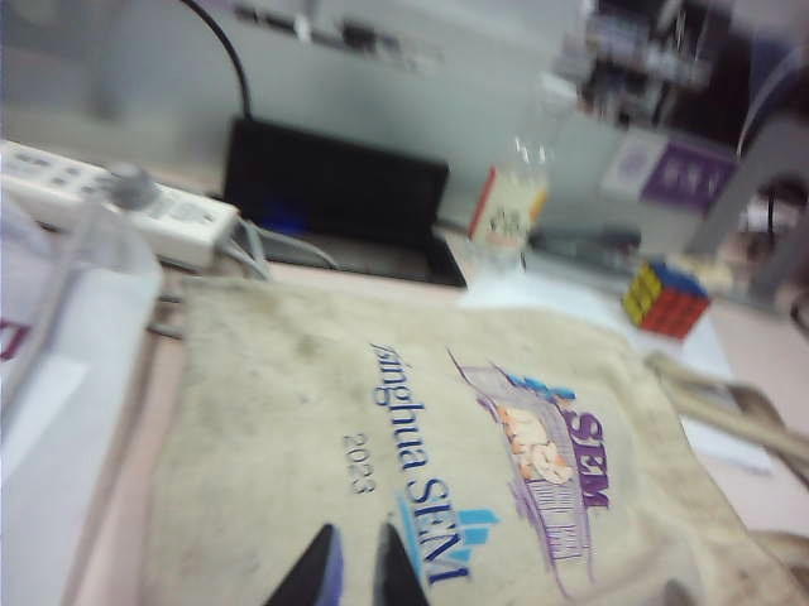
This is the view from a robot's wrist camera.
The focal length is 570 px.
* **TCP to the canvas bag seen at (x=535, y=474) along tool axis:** 19 centimeters.
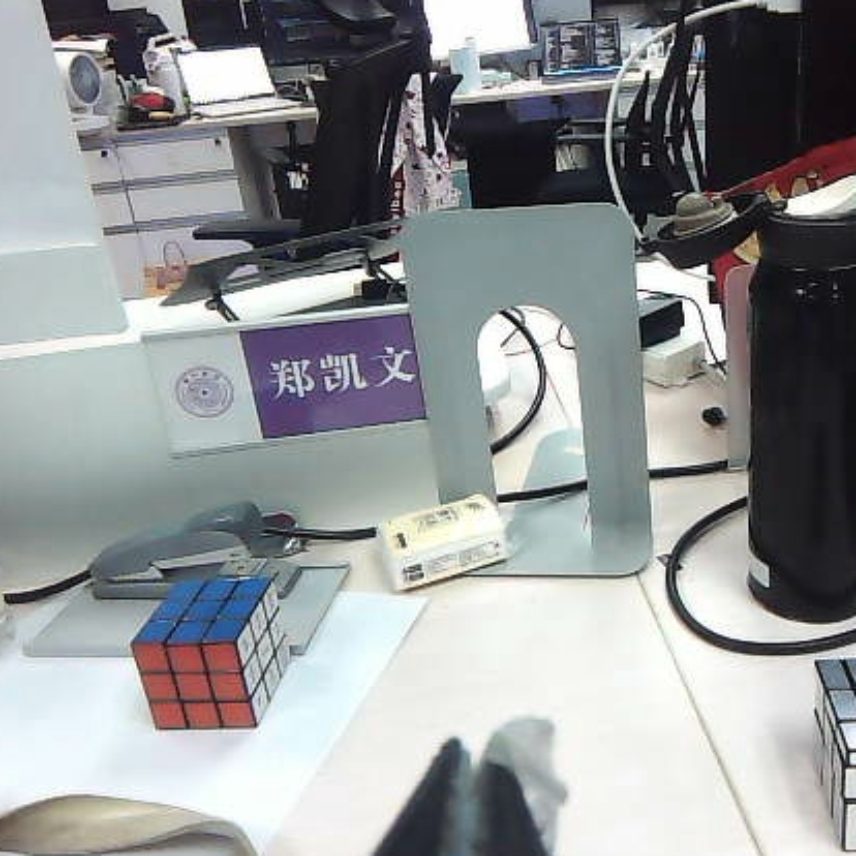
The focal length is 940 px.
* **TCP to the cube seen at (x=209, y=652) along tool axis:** 28 centimeters.
